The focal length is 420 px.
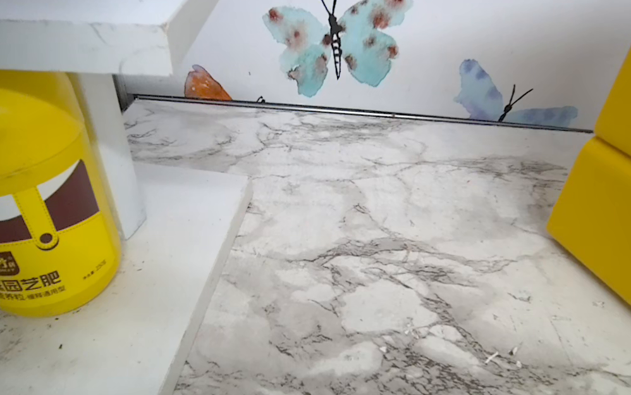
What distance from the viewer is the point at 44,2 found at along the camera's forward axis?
0.512ft

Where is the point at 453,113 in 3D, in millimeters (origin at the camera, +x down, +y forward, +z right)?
(-87, 500, 156)

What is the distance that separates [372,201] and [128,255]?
18.4 cm

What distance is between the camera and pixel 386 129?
0.438 metres

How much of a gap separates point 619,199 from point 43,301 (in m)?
0.324

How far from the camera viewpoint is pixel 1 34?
14.1 cm

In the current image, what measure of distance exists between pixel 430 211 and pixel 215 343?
7.52 inches

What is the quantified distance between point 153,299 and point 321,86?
0.328m

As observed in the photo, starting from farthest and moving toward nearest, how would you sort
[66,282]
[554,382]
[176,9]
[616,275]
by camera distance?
[616,275] → [554,382] → [66,282] → [176,9]

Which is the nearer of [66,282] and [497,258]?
[66,282]

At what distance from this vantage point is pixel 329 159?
0.386 m

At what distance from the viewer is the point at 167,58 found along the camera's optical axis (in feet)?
0.475

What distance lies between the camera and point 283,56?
0.479 metres

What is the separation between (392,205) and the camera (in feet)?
1.110

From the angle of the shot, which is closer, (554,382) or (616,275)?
(554,382)

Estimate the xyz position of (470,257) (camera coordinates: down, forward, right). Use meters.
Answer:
(0.040, 0.298, 0.106)

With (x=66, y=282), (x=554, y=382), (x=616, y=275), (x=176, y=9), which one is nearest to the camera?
(x=176, y=9)

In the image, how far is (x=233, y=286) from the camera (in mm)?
266

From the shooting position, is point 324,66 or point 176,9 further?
point 324,66

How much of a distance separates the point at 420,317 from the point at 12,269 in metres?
0.218

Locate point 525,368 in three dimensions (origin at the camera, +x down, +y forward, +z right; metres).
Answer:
(0.089, 0.234, 0.115)

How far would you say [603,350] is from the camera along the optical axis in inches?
9.71

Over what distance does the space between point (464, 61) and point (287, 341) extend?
361 mm
